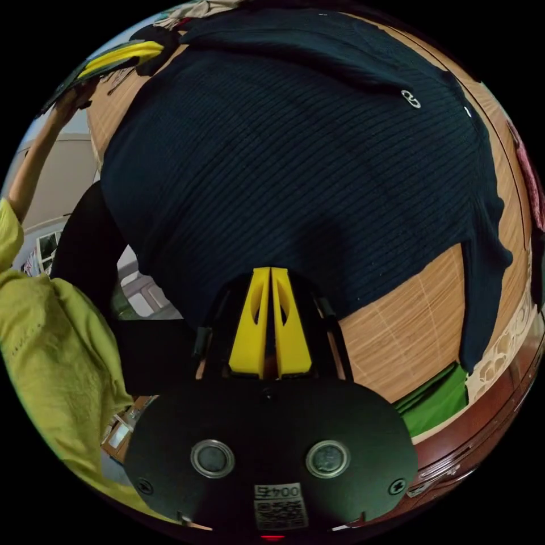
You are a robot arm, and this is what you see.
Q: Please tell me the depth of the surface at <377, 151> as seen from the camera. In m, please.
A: 0.153 m
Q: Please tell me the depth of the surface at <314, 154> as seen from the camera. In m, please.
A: 0.178 m
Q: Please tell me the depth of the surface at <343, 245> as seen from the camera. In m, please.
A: 0.217 m
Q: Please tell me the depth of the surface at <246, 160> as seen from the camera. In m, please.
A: 0.197 m
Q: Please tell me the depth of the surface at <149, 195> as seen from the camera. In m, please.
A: 0.242 m
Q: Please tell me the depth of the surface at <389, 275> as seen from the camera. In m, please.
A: 0.212 m
